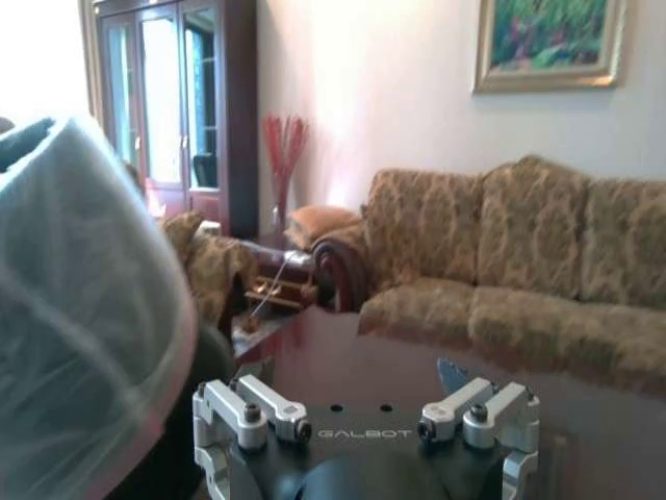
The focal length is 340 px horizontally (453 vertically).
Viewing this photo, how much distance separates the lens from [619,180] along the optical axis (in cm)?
185.2

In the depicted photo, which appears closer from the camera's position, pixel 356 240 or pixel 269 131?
pixel 356 240

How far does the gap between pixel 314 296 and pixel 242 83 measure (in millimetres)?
1649

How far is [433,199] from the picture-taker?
87.31 inches

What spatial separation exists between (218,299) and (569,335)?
1.51 meters

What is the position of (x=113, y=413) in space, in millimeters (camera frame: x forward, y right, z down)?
(232, -154, 82)

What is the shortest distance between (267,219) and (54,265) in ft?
9.73

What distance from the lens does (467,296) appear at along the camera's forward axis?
1868 mm

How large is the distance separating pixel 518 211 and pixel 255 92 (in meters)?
2.22

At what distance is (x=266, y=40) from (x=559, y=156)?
93.47 inches

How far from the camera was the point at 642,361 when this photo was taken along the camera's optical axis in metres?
1.31

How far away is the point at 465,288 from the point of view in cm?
199.3

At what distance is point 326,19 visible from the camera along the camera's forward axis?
2.70 meters

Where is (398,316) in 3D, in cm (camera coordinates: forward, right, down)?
(168.7, 30.8, 22.9)

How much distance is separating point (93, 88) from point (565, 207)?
4.00 meters

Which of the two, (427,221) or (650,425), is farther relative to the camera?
(427,221)

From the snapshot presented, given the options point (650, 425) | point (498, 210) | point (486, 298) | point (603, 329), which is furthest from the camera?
point (498, 210)

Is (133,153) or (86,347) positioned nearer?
(86,347)

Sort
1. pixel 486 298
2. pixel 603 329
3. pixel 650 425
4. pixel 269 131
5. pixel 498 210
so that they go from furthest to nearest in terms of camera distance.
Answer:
pixel 269 131, pixel 498 210, pixel 486 298, pixel 603 329, pixel 650 425

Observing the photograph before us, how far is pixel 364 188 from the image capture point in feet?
8.91

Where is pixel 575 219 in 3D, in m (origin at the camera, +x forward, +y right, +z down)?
(1.912, 1.365, -0.151)

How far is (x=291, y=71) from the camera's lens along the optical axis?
287.3cm

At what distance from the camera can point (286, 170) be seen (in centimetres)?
279.5
